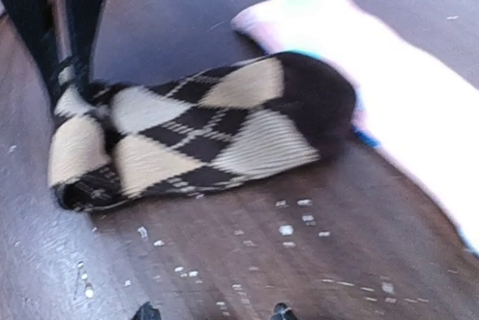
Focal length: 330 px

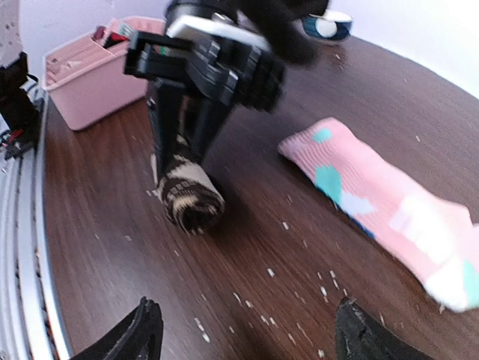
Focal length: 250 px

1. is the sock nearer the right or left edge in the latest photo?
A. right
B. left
A
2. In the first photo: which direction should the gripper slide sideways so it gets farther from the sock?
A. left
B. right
A
